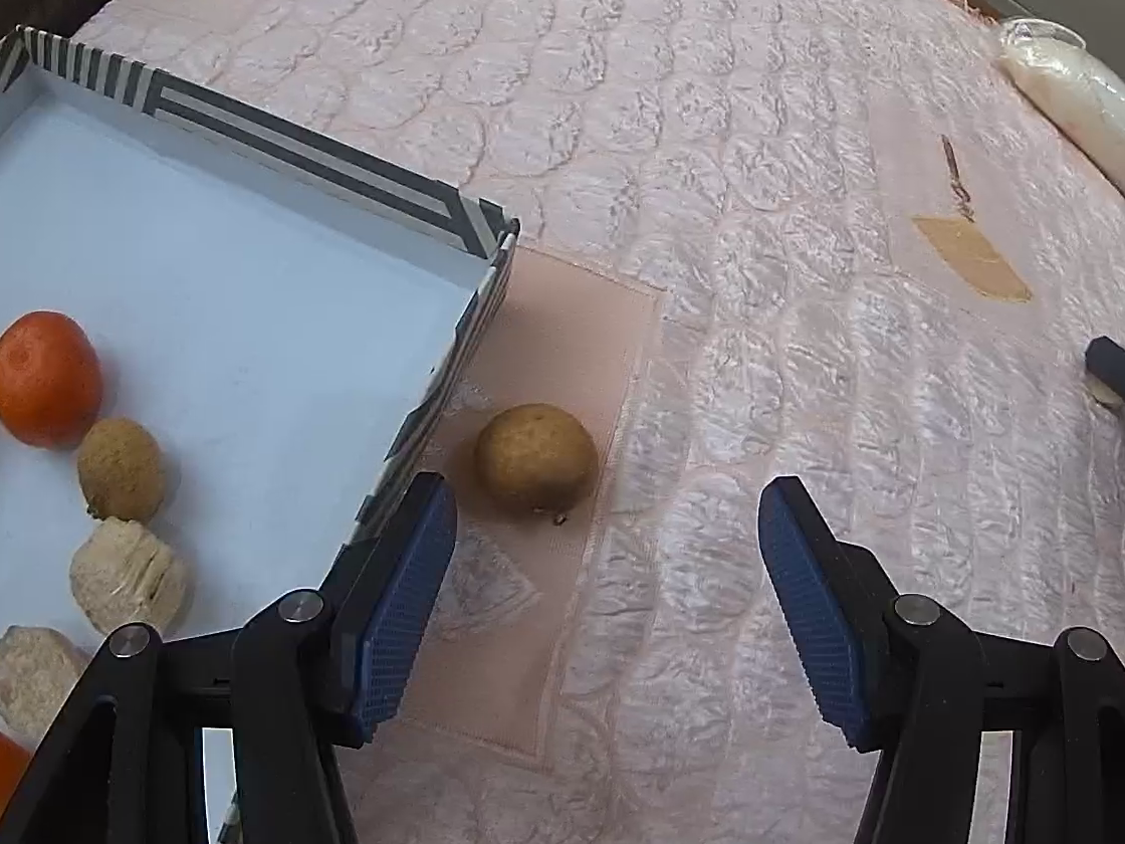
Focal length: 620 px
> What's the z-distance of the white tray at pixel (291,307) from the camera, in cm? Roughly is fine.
15 cm
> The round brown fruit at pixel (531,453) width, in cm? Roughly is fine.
3 cm
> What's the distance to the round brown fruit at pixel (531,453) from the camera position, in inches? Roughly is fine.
5 in
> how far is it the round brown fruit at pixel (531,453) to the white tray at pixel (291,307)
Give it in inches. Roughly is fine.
3 in
